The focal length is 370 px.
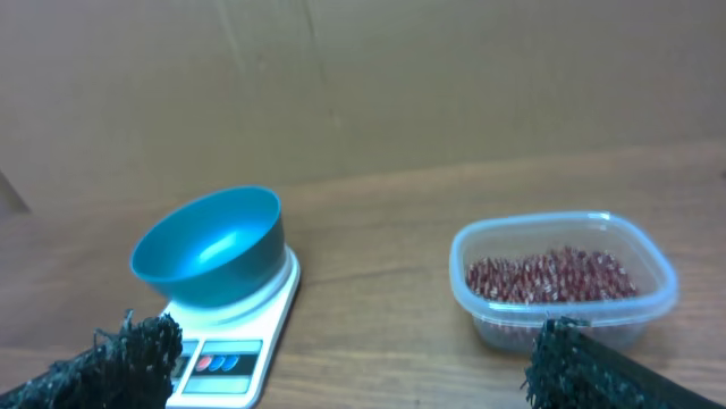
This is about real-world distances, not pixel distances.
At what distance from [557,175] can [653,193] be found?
116 millimetres

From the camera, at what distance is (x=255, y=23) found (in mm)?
562

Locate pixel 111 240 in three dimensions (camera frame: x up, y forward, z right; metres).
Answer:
(-0.069, 0.671, -0.456)

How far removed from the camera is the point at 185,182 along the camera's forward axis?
75.5cm

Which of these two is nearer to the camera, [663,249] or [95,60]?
[663,249]

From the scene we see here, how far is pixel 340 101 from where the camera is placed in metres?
0.608

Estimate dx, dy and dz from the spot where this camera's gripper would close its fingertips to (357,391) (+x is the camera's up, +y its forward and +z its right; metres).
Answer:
(-0.129, 0.224, -0.002)

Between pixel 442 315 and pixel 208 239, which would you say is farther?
pixel 208 239

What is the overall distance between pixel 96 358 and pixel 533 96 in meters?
0.606

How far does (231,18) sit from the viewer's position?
0.563m

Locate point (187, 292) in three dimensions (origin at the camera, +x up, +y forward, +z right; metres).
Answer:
(-0.086, 0.352, -0.165)

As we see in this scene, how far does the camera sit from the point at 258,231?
0.476 metres

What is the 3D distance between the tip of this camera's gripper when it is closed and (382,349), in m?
0.276

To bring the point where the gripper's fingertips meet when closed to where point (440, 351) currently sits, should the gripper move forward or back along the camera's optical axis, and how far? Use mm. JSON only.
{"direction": "forward", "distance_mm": 239}

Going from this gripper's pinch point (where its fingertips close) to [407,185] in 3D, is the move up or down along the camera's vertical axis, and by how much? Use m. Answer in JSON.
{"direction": "up", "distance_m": 0.062}

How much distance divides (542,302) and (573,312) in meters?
0.039

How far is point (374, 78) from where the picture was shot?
57.9 centimetres

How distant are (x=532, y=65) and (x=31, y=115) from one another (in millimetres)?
930

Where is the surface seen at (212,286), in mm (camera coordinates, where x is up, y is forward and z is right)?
(-81, 353, -142)

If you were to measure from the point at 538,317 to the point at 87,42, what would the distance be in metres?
0.781

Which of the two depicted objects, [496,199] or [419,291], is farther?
[496,199]

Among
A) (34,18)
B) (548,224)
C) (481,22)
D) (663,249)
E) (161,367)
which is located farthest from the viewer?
(34,18)

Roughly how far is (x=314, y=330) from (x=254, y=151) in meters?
0.405

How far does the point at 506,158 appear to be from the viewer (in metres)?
0.612

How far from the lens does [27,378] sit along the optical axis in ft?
1.366

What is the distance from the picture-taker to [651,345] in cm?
29.6

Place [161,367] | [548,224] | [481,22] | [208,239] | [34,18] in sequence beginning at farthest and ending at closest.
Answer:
1. [34,18]
2. [481,22]
3. [208,239]
4. [548,224]
5. [161,367]
